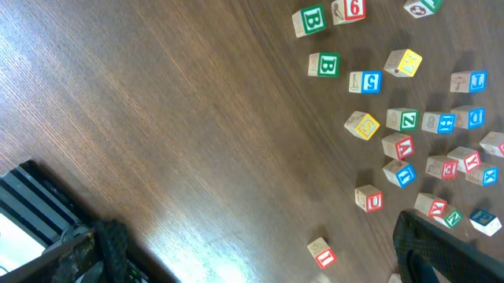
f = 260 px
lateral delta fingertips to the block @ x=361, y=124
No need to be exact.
right by 16 centimeters
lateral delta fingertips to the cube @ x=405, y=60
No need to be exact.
right by 22 centimeters
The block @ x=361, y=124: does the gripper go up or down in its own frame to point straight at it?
down
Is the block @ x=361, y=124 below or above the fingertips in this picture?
above
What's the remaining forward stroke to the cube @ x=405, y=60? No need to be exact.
30 centimeters
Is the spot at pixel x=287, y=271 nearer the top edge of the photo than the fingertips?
no
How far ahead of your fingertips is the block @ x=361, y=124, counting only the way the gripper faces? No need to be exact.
27 centimeters
